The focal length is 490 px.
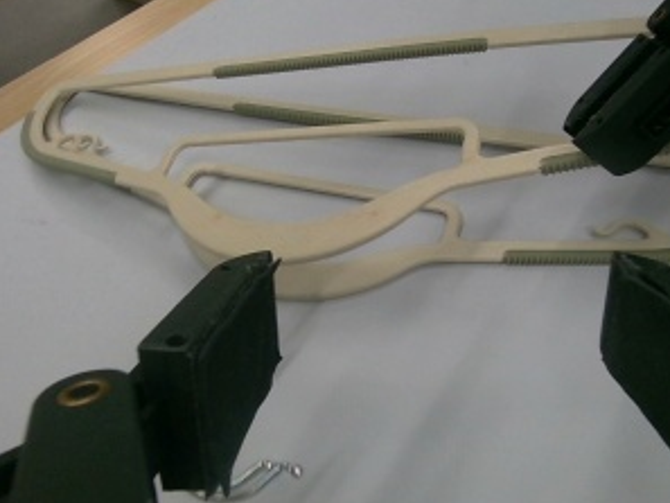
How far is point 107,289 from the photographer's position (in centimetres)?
24.1

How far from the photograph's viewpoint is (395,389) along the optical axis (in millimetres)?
188

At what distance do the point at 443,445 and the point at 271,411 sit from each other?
0.07 meters

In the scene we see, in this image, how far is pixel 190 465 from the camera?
0.239 feet

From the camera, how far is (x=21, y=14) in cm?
179.4

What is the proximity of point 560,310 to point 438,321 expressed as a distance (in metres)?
0.05

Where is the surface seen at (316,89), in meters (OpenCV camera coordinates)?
(-0.010, -0.102, 0.311)

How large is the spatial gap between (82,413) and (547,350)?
0.552 feet

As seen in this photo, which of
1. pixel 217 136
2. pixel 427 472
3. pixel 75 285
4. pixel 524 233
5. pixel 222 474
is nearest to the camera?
pixel 222 474

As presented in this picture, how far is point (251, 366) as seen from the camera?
8.6 centimetres

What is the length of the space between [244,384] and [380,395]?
11.4 centimetres

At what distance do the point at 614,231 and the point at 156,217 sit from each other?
0.23 metres

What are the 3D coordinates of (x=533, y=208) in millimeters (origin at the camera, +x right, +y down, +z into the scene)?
(96, -21, 228)

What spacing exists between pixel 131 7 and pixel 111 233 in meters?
1.75

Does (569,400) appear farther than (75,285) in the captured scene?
No

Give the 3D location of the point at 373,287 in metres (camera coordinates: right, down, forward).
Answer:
(0.018, 0.016, 0.217)

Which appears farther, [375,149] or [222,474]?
[375,149]

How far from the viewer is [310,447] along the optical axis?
18.1 centimetres

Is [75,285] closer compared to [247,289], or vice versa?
[247,289]

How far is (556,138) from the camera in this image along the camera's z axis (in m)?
0.25

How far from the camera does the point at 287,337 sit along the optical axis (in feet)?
0.69

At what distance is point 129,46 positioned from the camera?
416 mm

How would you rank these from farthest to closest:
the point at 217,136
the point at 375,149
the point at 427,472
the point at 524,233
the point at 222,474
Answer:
the point at 217,136 > the point at 375,149 > the point at 524,233 > the point at 427,472 > the point at 222,474
